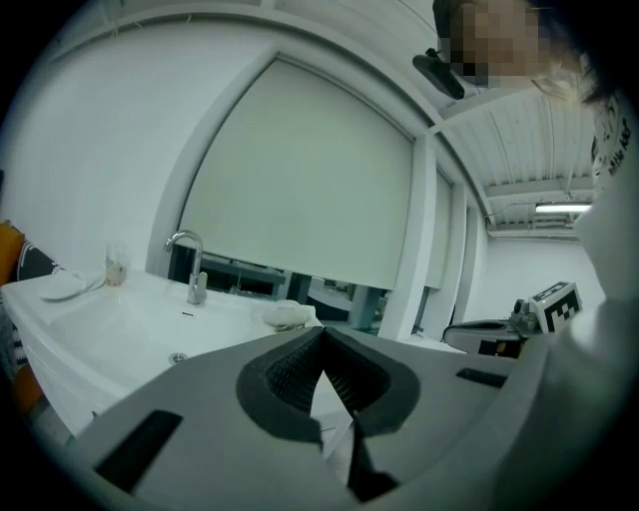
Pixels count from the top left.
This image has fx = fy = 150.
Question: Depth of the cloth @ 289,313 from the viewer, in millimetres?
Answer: 526 mm.

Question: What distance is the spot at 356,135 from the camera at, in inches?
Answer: 38.0 in.

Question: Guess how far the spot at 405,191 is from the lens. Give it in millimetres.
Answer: 1206 mm.

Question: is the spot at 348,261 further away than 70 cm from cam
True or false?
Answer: True.

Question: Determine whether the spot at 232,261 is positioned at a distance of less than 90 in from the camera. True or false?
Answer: True.

